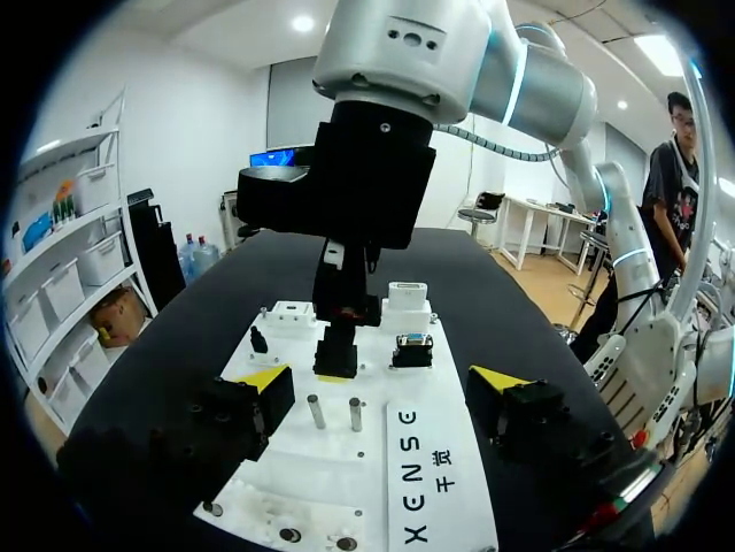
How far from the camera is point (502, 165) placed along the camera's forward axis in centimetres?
240.9

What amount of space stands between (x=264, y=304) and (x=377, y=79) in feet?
1.14

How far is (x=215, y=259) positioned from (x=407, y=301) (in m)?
1.94

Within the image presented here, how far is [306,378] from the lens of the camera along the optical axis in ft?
0.73

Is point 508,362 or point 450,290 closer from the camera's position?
point 508,362

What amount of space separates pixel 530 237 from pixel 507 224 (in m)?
0.48

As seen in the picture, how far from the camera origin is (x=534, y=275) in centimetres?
229.2

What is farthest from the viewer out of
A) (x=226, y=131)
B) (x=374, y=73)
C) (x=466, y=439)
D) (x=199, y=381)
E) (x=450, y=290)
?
(x=226, y=131)

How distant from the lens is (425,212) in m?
2.85

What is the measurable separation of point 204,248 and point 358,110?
6.654ft

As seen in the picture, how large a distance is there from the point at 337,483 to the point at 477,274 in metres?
0.45

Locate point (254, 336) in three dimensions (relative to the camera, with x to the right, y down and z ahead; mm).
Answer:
(-127, 57, 221)

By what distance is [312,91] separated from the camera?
7.740ft

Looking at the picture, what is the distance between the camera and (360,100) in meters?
0.10

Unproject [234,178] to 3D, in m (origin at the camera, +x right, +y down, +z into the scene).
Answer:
(-1.695, -1.204, 2.305)

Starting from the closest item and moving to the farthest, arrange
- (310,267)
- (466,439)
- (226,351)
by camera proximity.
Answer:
1. (466,439)
2. (226,351)
3. (310,267)

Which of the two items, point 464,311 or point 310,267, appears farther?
point 310,267

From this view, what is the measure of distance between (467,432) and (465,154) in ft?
9.87

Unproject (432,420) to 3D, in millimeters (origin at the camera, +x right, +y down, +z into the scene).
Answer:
(47, 122, 184)

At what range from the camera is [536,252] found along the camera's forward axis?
2.82 meters

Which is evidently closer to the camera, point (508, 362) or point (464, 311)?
point (508, 362)

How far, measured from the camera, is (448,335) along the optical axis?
0.30m

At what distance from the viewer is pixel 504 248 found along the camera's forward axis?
8.625ft
